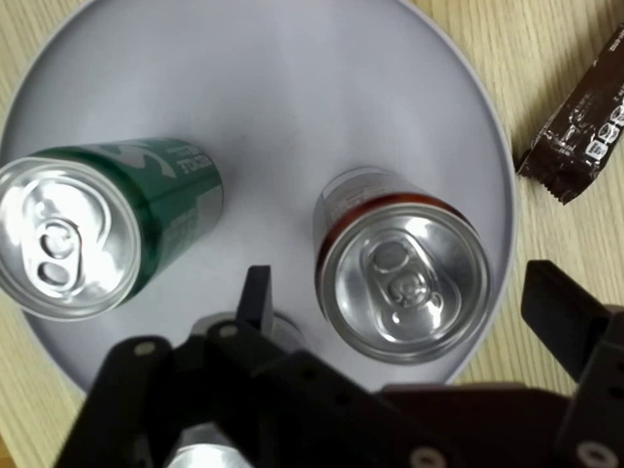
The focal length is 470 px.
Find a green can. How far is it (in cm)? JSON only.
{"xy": [95, 210], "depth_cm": 14.5}
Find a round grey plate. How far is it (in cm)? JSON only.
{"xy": [314, 88], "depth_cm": 23.6}
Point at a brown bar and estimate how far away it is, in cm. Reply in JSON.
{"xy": [578, 138], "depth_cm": 21.4}
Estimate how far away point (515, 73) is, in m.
0.234
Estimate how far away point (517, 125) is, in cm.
24.0
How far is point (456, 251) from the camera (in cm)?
14.5
